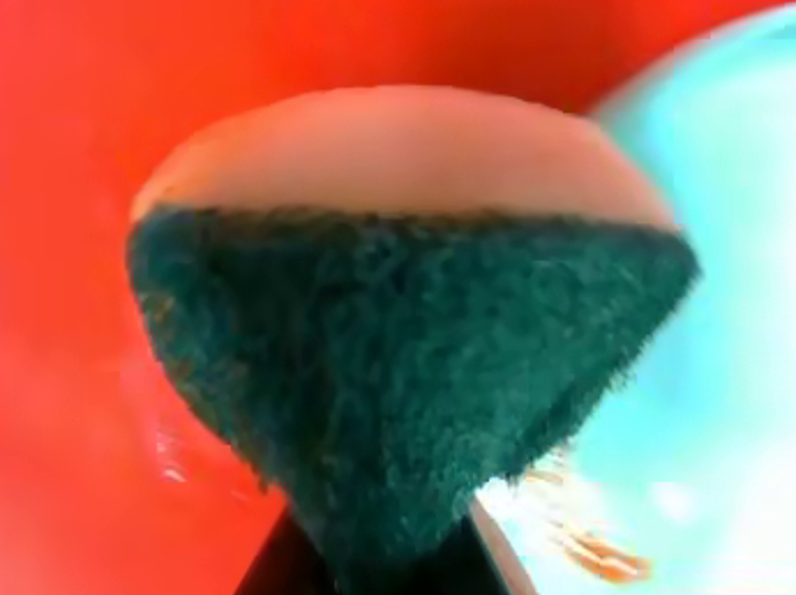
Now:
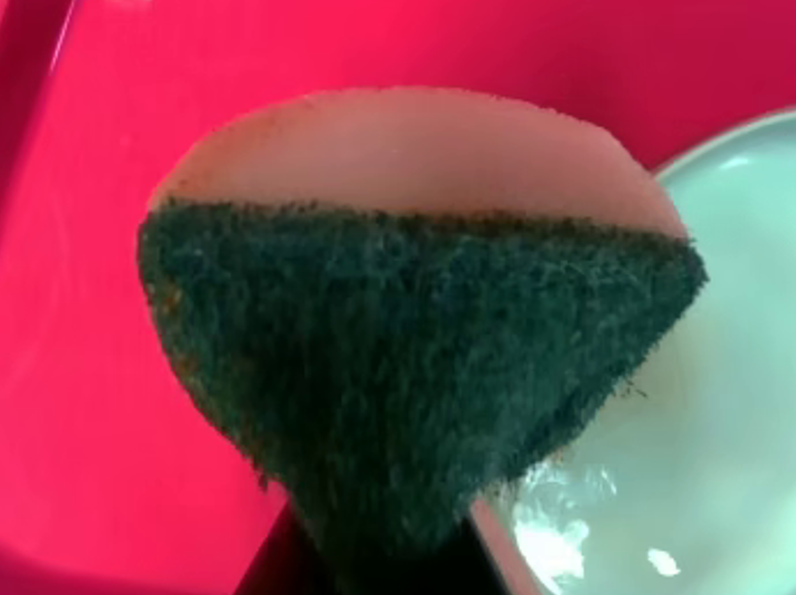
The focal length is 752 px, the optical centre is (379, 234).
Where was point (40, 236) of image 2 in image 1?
out of view
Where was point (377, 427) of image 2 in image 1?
moved
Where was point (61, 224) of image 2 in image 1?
out of view
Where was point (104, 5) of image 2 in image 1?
out of view
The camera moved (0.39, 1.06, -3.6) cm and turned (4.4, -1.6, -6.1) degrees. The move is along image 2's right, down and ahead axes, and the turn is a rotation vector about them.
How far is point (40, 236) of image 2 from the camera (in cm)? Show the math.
Match in image 1: out of view, so can't triangulate
Depth: about 16.3 cm
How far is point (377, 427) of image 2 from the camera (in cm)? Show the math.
Match in image 1: it moved, so can't triangulate
Depth: about 6.8 cm
